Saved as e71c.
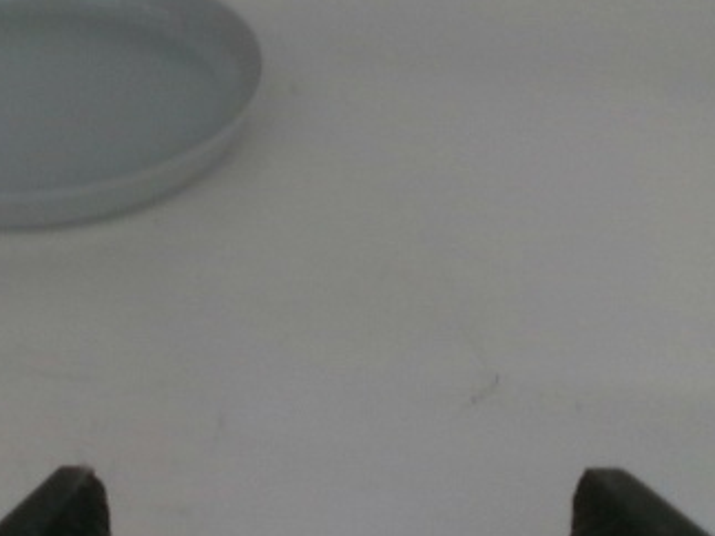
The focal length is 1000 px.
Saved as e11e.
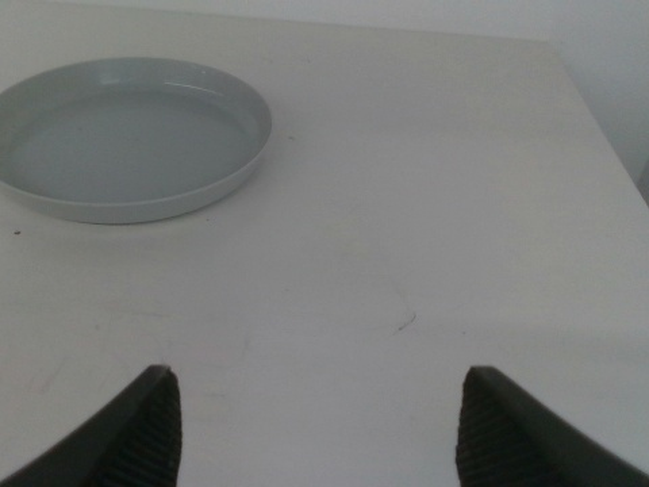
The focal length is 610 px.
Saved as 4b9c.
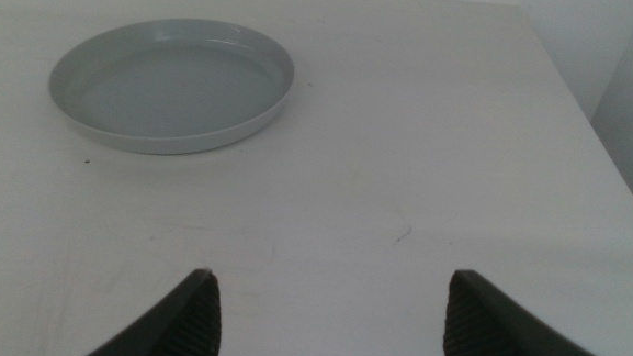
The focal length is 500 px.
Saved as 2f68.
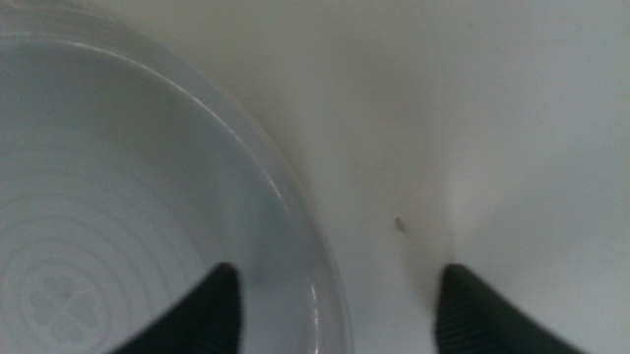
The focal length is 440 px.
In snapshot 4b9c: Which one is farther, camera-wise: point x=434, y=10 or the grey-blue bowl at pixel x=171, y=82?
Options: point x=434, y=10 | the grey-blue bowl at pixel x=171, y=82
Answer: point x=434, y=10
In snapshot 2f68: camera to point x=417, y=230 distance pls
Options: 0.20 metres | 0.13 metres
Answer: 0.13 metres
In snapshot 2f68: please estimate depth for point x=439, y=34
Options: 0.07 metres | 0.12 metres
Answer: 0.12 metres
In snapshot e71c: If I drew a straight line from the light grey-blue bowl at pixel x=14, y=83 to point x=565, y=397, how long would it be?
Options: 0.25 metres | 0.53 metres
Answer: 0.25 metres
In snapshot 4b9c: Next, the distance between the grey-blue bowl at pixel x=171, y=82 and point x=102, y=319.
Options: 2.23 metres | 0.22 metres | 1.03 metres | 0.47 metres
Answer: 0.22 metres
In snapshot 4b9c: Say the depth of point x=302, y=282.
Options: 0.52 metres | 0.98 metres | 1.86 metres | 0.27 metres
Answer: 0.27 metres
